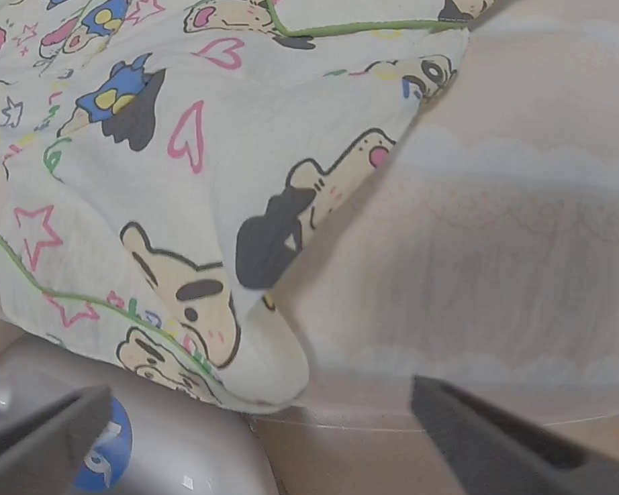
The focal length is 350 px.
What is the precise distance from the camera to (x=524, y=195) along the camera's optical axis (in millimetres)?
109

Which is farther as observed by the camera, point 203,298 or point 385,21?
point 385,21

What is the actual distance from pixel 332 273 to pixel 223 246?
0.037 m

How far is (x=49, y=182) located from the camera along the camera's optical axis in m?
0.113

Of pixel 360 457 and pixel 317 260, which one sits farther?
pixel 360 457

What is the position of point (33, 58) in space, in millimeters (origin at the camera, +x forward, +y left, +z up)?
(152, 168, 116)

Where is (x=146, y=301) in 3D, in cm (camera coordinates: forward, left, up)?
(10.7, 5.4, -1.9)

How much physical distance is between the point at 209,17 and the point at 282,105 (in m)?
0.070

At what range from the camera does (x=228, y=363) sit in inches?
4.08

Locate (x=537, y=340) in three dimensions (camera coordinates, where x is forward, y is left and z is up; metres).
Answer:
(0.104, -0.075, -0.031)

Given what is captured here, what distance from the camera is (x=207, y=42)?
0.124 meters

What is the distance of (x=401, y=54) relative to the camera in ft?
0.389

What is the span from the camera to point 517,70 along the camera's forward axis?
0.120m

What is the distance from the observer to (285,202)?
0.329 feet

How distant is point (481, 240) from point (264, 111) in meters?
0.082

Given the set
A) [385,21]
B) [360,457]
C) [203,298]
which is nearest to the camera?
[203,298]

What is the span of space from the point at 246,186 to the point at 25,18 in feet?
0.831

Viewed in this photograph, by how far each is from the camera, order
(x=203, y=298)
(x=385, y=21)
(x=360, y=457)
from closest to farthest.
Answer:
(x=203, y=298) < (x=385, y=21) < (x=360, y=457)

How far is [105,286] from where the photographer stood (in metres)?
0.109

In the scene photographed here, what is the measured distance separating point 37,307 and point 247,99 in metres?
0.121

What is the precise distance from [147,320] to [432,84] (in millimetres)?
130

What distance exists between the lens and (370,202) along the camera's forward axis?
115mm
